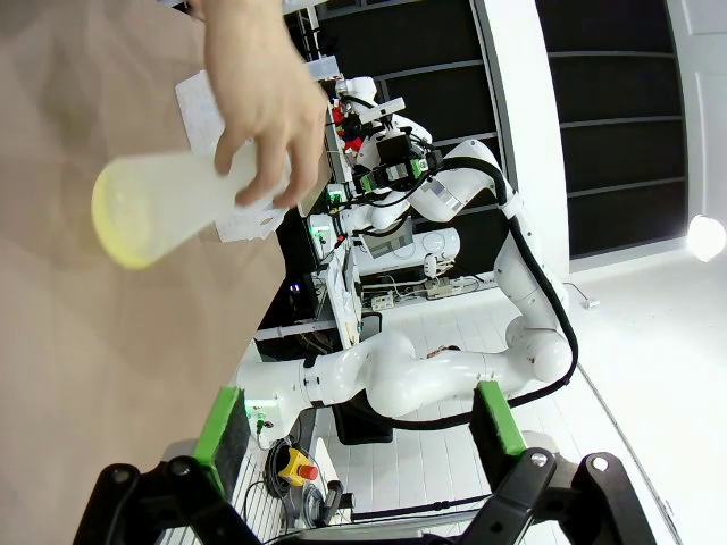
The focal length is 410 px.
Input: Depth estimate for the spot at pixel (594,219), please. Reply in plain English.
Output: Its depth is about 14.9 feet.
Input: camera to the spot at pixel (397,68) distance pls
Reply in plain English.
Output: Close to 13.3 feet.
Input: In this picture, how far from the camera is the spot at pixel (38,74)? Reply in plain English.
Output: 0.8 feet.
Input: Calculate the distance from the spot at pixel (377,355) to the spot at pixel (594,219). Reply in plain English.
Output: Roughly 15.7 feet.
